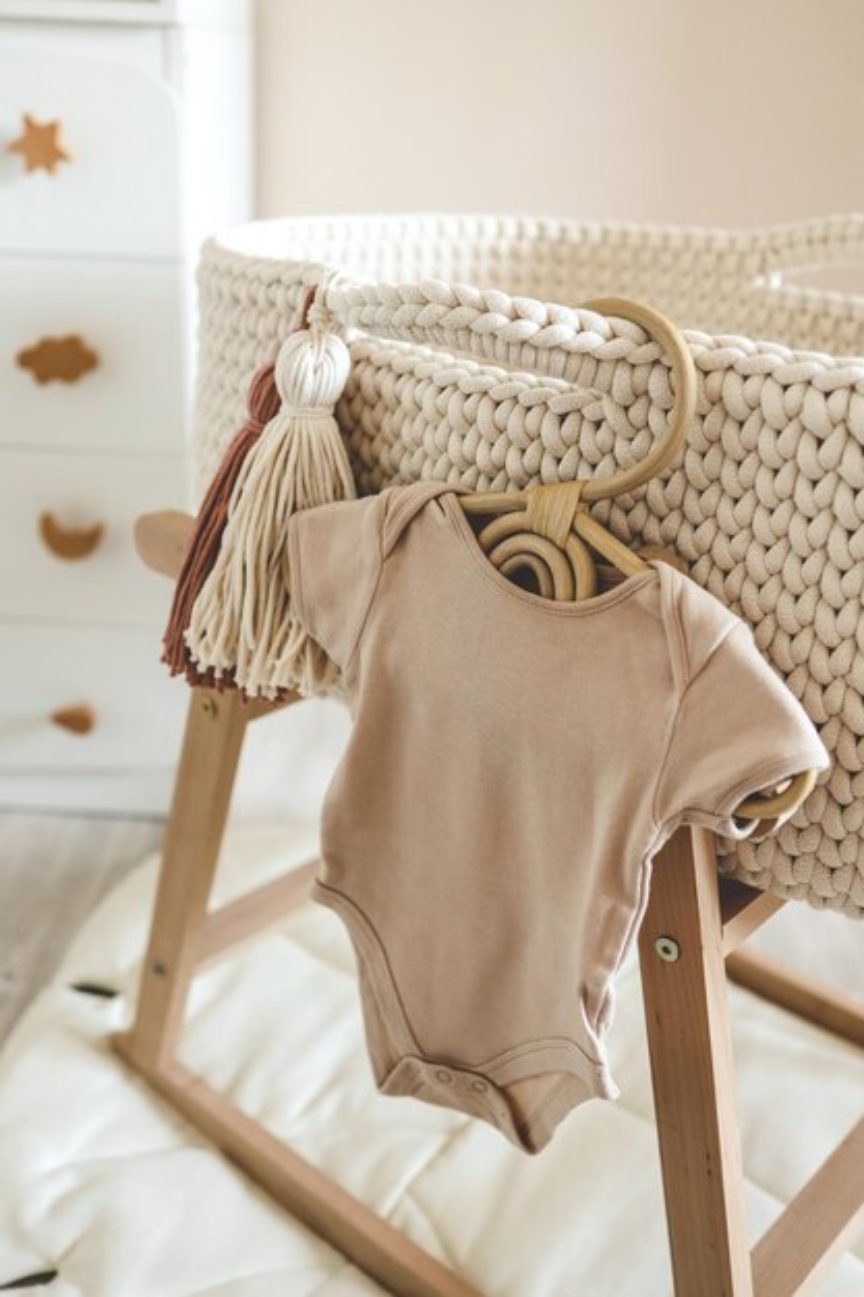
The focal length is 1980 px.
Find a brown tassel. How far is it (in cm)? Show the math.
Pixel: (216, 525)
Endpoints: (170, 674), (311, 289)
Apparent size = √((311 - 170)² + (674 - 289)²) = 410 px
Physical size ≈ 25.0 cm
Distance from the camera = focal length × physical size / apparent size = 1980 × 25.0 / 410 = 120.7 cm
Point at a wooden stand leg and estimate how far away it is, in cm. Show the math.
Pixel: (187, 869)
Endpoints: (150, 1063), (220, 695)
Apparent size = √((220 - 150)² + (1063 - 695)²) = 375 px
Physical size ≈ 28.3 cm
Distance from the camera = focal length × physical size / apparent size = 1980 × 28.3 / 375 = 149.4 cm
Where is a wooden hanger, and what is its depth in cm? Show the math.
Pixel: (570, 527)
Endpoints: (587, 303), (757, 829)
Apparent size = √((757 - 587)² + (829 - 303)²) = 553 px
Physical size ≈ 29.8 cm
Distance from the camera = focal length × physical size / apparent size = 1980 × 29.8 / 553 = 106.7 cm
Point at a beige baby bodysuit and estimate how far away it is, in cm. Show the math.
Pixel: (512, 794)
Endpoints: (456, 490), (512, 1142)
Apparent size = √((512 - 456)² + (1142 - 490)²) = 654 px
Physical size ≈ 36.9 cm
Distance from the camera = focal length × physical size / apparent size = 1980 × 36.9 / 654 = 111.7 cm
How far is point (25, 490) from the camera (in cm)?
184.1
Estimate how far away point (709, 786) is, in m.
0.993
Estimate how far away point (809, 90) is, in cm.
188.3
